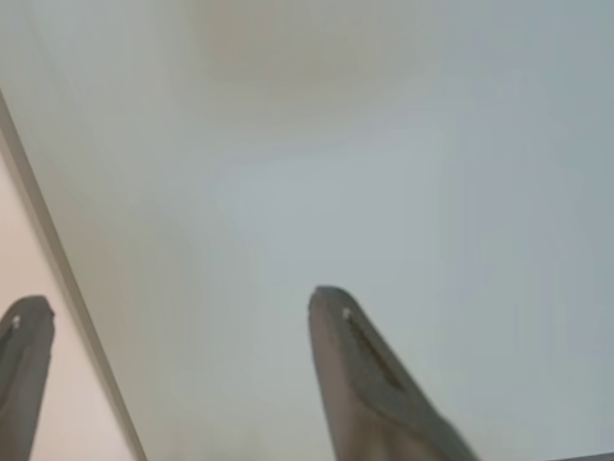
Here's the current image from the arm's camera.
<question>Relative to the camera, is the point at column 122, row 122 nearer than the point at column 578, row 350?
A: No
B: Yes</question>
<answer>B</answer>
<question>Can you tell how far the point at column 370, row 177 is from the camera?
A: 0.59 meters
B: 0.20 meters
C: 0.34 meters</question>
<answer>C</answer>
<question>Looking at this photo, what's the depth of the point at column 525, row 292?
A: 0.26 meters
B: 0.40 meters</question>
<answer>B</answer>
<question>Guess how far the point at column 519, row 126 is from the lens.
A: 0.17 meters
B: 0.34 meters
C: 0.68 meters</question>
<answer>B</answer>
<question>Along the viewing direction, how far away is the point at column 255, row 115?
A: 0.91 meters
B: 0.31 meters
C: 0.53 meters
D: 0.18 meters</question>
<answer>B</answer>
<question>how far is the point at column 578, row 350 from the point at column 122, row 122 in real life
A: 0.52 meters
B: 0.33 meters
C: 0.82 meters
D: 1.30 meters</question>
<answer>B</answer>
